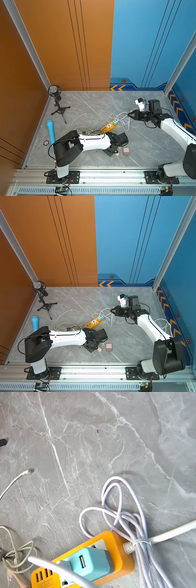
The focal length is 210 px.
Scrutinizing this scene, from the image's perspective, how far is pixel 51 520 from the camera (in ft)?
1.185

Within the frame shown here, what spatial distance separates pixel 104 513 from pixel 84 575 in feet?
0.361

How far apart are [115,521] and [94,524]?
0.120 feet

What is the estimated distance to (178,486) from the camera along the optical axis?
0.852ft

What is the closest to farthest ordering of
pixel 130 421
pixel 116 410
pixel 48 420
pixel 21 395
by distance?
1. pixel 130 421
2. pixel 116 410
3. pixel 48 420
4. pixel 21 395

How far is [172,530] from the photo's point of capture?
0.243m

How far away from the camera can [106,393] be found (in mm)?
378

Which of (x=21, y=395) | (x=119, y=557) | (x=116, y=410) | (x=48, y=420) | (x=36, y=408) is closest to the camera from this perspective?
(x=119, y=557)

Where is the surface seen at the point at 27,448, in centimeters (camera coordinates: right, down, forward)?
(-17.0, -9.0, 47.7)

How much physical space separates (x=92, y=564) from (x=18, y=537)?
25.4cm

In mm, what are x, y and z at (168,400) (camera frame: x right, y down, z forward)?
(88, -107, 305)

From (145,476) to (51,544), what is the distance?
18.3 centimetres

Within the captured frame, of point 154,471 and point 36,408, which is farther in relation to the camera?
point 36,408

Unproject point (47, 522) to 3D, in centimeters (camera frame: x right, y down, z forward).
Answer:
(-9.5, 5.6, 36.6)

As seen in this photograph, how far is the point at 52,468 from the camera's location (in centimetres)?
40.4

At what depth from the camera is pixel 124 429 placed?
0.331 m

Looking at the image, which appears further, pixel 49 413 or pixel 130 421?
pixel 49 413

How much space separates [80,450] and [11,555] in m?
0.240

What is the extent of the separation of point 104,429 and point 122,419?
32 millimetres

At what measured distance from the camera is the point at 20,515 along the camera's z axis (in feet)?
1.378

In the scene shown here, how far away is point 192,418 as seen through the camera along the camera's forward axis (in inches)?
10.92

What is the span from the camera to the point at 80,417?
0.398 meters

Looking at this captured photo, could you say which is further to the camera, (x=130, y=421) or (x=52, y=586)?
(x=130, y=421)
